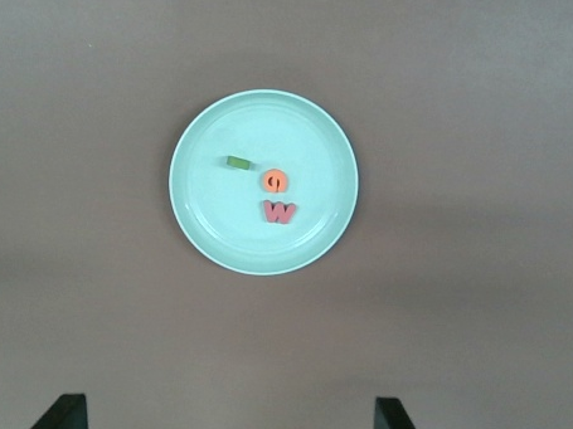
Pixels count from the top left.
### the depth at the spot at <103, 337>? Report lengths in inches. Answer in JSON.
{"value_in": 22.7}

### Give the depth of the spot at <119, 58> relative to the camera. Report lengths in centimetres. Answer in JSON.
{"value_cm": 49.3}

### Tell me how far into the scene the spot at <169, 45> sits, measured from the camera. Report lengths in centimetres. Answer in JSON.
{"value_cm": 49.4}

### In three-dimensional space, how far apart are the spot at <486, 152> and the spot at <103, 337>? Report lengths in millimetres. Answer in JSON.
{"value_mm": 495}

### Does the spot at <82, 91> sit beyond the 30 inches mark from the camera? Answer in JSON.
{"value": false}

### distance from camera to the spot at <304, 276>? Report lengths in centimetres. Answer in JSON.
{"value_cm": 57.2}

